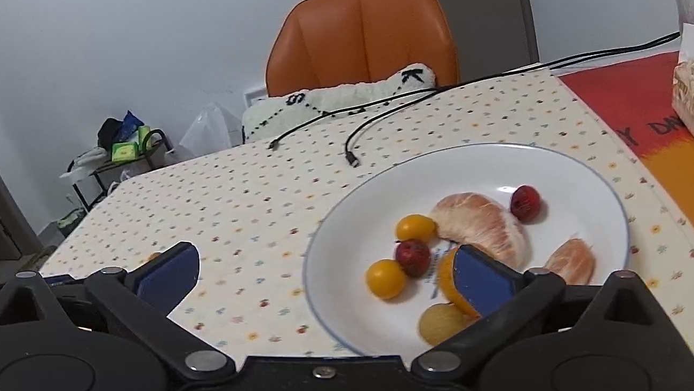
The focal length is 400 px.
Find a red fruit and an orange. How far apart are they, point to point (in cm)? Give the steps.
Red fruit: pixel (412, 255), depth: about 24.7 cm
Orange: pixel (385, 276), depth: about 23.6 cm
Offset across the image: about 2.2 cm
Depth offset = 24.7 - 23.6 = 1.1 cm
Distance = sqrt(offset across the image^2 + depth offset^2) = sqrt(2.2^2 + 1.1^2) = 2.5 cm
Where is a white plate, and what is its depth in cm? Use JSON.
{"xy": [355, 235], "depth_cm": 29.0}
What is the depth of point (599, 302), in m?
0.065
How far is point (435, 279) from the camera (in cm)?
24.7
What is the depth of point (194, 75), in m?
1.846
